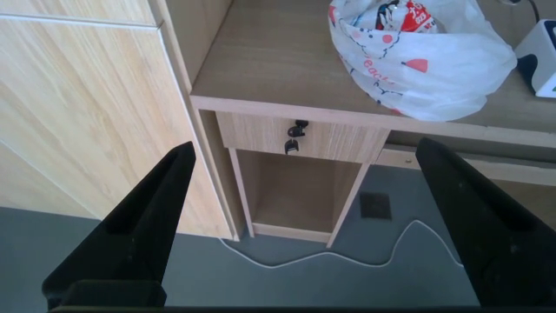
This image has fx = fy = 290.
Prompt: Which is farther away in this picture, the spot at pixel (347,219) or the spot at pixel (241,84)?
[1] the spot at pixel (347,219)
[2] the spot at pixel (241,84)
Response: 1

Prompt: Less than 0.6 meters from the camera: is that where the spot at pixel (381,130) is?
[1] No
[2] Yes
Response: 2

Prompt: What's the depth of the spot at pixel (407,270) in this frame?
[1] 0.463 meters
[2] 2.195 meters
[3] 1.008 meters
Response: 3

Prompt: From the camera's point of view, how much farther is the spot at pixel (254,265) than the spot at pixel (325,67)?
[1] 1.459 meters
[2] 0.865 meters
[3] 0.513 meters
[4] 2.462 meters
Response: 3

